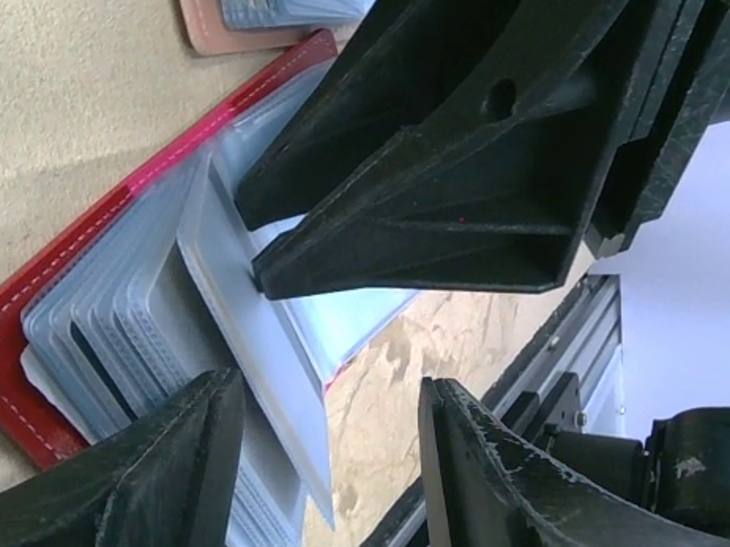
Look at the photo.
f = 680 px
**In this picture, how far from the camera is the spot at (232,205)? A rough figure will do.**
19 cm.

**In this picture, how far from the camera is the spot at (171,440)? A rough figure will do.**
10 cm.

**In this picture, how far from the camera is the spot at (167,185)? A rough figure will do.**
17 cm.

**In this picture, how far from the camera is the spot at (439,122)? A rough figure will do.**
15 cm.

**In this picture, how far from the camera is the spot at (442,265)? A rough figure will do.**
18 cm.

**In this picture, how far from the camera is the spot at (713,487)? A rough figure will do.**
36 cm.

